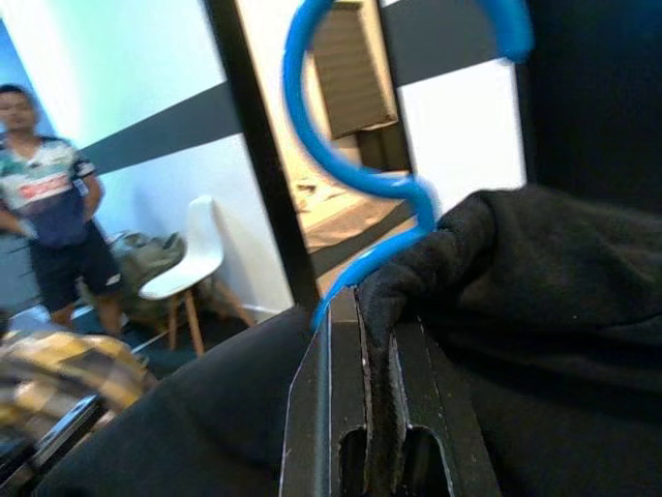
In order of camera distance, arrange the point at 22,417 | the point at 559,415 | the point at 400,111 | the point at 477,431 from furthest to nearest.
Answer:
the point at 400,111 > the point at 22,417 > the point at 559,415 > the point at 477,431

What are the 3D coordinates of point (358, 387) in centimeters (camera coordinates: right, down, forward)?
(0.4, 2.4, 6.7)

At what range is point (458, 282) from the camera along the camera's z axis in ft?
0.304

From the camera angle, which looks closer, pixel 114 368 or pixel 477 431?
pixel 477 431

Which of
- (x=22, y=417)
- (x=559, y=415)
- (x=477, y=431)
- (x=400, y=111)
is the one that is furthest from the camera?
(x=400, y=111)

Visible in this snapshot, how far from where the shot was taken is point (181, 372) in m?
0.127

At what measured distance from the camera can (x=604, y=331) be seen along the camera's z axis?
8.4 cm

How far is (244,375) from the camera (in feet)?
0.346

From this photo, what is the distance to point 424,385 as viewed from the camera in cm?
6.7

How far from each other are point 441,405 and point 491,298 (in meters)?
0.037

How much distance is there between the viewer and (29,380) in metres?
0.650

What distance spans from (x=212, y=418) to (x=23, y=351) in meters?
0.768

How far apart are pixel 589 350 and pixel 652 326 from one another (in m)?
0.012

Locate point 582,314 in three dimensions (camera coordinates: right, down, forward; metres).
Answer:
(0.052, 0.015, 0.086)

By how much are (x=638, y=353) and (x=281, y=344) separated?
78 millimetres

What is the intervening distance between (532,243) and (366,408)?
0.054 m

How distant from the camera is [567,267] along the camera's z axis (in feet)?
0.292

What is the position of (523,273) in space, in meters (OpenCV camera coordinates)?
(0.042, 0.007, 0.091)

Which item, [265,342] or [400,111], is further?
[400,111]

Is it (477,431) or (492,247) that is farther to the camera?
(492,247)

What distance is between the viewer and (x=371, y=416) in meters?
0.065

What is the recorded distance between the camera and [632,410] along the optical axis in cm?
8.1
